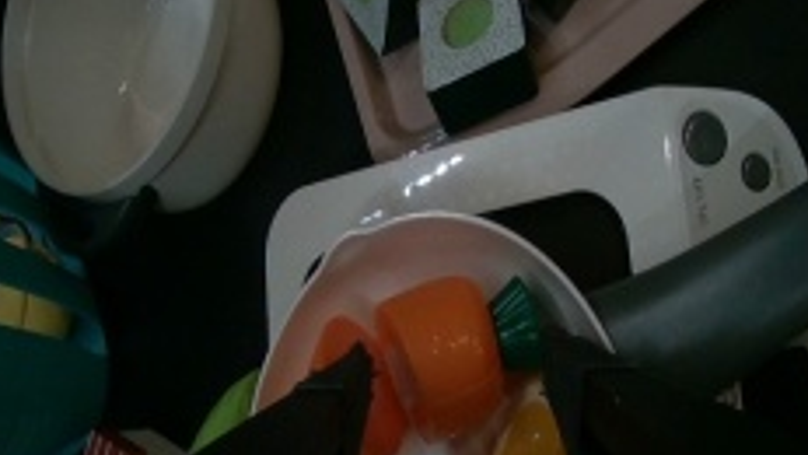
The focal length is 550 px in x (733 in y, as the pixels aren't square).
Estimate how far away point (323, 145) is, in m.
0.238
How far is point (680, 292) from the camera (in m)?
0.135
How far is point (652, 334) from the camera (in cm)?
13.6
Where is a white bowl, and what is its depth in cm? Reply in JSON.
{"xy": [141, 29], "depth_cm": 27.0}
